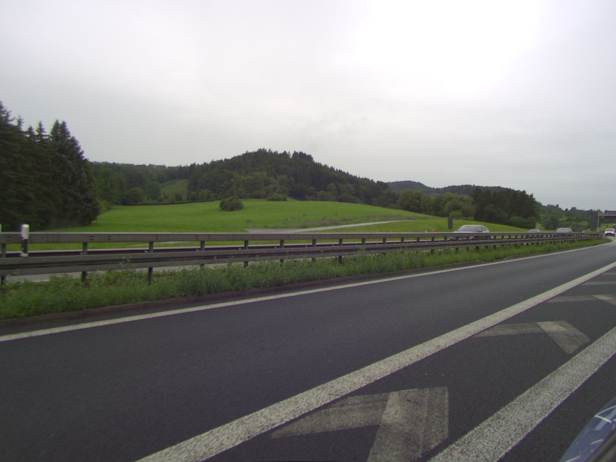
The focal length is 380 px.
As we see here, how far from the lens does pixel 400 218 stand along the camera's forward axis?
2628 inches

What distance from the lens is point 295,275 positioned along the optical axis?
9797mm

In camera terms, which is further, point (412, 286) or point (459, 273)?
point (459, 273)

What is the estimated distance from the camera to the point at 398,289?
367 inches

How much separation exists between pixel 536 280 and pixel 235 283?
344 inches

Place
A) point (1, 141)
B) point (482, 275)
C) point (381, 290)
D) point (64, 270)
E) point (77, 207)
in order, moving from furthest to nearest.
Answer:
1. point (77, 207)
2. point (1, 141)
3. point (482, 275)
4. point (381, 290)
5. point (64, 270)

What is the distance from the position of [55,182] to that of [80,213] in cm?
687

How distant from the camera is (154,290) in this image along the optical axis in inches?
299

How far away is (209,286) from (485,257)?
15.2 metres

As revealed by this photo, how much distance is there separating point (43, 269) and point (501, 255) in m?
20.5

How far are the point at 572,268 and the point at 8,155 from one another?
183 feet

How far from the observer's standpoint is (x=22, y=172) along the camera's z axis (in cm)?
4822

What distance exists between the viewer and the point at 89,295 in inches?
263

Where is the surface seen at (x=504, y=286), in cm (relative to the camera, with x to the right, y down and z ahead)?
(512, 138, 1009)

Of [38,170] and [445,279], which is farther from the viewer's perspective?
[38,170]

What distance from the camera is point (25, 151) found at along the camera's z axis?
1960 inches

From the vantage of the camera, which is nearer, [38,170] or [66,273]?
[66,273]

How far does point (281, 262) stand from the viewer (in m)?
10.9

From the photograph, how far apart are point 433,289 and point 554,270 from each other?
7.48 metres

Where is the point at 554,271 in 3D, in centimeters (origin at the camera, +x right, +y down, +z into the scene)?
(865, 137, 1362)

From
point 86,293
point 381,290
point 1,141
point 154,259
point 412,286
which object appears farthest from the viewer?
point 1,141

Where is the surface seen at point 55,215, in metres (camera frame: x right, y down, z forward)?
(-37.82, -2.24, 56.36)

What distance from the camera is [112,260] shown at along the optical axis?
25.6 ft
